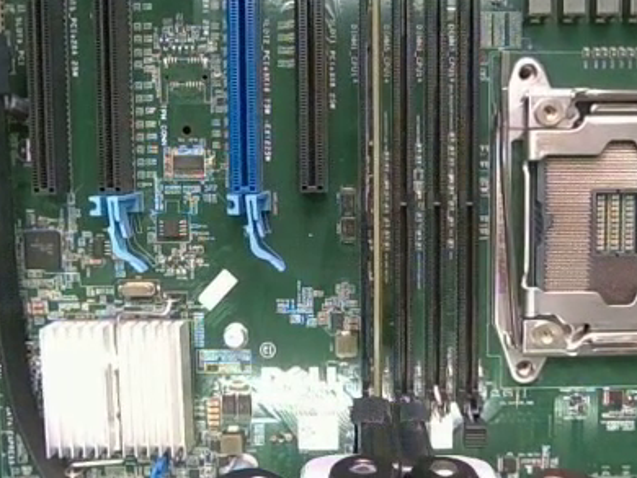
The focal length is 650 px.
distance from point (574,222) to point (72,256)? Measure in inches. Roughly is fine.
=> 6 in.
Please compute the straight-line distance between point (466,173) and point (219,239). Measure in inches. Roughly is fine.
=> 3 in.
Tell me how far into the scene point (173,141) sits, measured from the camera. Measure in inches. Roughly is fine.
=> 8 in.
